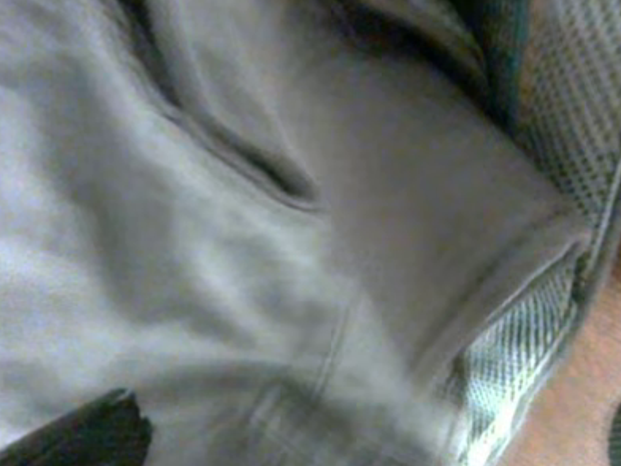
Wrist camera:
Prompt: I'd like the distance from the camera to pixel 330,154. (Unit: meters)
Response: 0.109 meters

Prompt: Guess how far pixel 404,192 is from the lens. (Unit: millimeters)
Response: 98 millimeters

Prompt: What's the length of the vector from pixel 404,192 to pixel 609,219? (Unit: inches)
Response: 1.9 inches

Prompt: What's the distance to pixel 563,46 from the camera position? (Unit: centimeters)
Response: 9.8 centimeters

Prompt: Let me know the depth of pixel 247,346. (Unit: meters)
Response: 0.182 meters

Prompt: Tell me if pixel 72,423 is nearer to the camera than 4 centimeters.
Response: No

